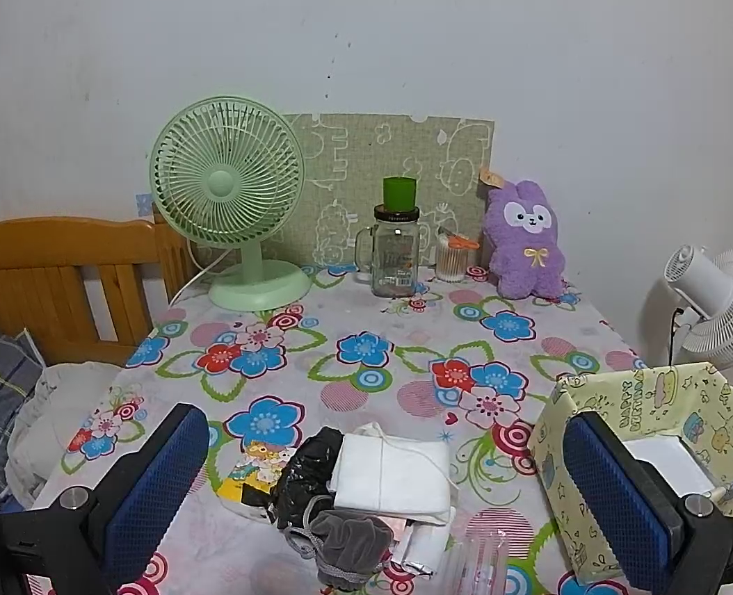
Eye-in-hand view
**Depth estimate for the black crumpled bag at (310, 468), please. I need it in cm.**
32.2

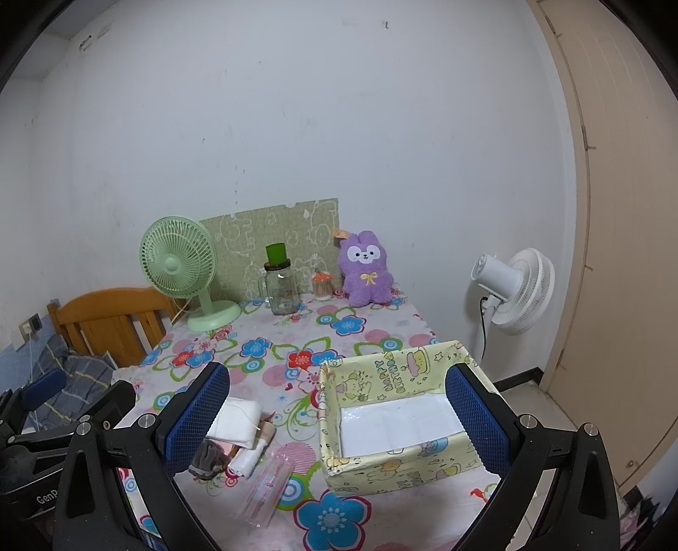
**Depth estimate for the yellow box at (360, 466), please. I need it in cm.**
18.4

